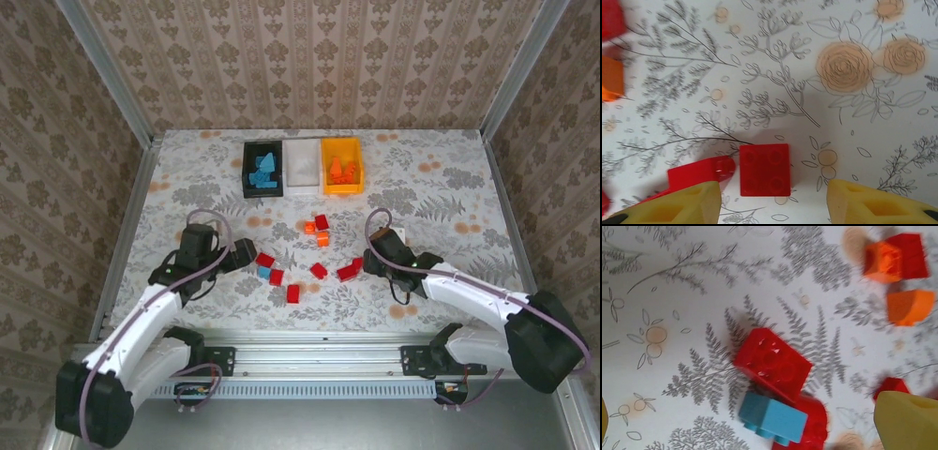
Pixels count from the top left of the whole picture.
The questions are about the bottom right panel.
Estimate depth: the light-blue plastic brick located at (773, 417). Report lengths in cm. Roughly 16.7 centimeters.
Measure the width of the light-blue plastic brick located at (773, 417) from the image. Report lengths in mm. Maybe 25 millimeters.
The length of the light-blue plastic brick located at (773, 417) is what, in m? It comes to about 0.044 meters.
